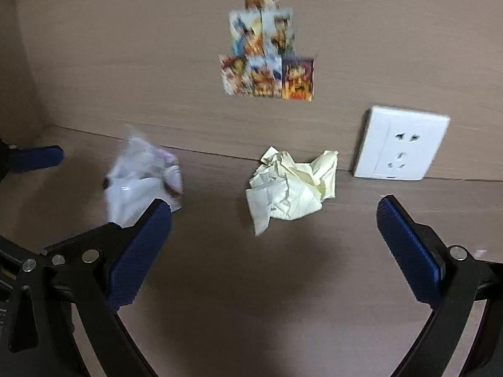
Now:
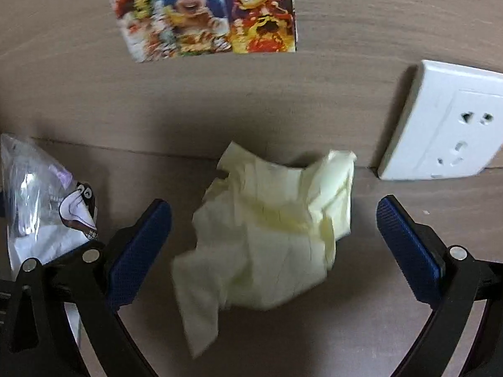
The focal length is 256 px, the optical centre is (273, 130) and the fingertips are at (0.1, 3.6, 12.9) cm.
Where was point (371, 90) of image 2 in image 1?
[347, 121]
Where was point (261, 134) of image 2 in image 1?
[287, 143]
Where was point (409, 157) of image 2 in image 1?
[369, 162]
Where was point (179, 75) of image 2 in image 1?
[250, 106]
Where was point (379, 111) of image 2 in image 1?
[351, 134]
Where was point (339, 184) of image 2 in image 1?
[329, 166]
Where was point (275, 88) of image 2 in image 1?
[299, 118]
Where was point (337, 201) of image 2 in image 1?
[328, 173]
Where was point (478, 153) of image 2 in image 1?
[415, 163]
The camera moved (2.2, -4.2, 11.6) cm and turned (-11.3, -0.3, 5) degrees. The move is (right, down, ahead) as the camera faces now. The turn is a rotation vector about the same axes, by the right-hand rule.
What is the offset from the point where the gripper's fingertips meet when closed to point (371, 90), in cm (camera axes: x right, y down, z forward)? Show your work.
Match in image 1: (347, 121)
Lens distortion: small
Without the rotation = (347, 121) rotated by (11.3, 0.3, -5) degrees = (347, 63)
Parallax in y = 63 - 90 = -27 px
Pixels from centre = 63 - 130 = -67 px
Depth = (focal length · move down - pixels from centre · move ahead) / parallax = (256 · (-4.2) - (-67) · 11.6) / (-27) = (-1075.2 - (-777.2)) / (-27) = -298 / (-27) = 11.0 cm
Right of the camera ≈ 4.4 cm
Down from the camera ≈ -1.9 cm
From the fingertips = (right, down, depth) - fingertips = (4.4, -1.9, 11.0) - (0.1, 3.6, 12.9) = (4.3, -5.5, -1.9) cm
Between the fingers? no
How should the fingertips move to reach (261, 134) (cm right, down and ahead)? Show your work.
Match in image 1: (287, 143)
Lens distortion: small
Without the rotation = (287, 143) rotated by (11.3, 0.3, -5) degrees = (287, 91)
Parallax in y = 91 - 134 = -43 px
Pixels from centre = 91 - 130 = -39 px
Depth = (focal length · move down - pixels from centre · move ahead) / parallax = (256 · (-4.2) - (-39) · 11.6) / (-43) = (-1075.2 - (-452.4)) / (-43) = -622.8 / (-43) = 14.5 cm
Right of the camera = (x - centre x) · depth / focal length = (261 - 273) · 14.5 / 256 = -0.7 cm
Down from the camera = (y - centre y) · depth / focal length = (134 - 130) · 14.5 / 256 = 0.2 cm
From the fingertips = (right, down, depth) - fingertips = (-0.7, 0.2, 14.5) - (0.1, 3.6, 12.9) = (-0.8, -3.4, 1.6) cm
Between the fingers? no
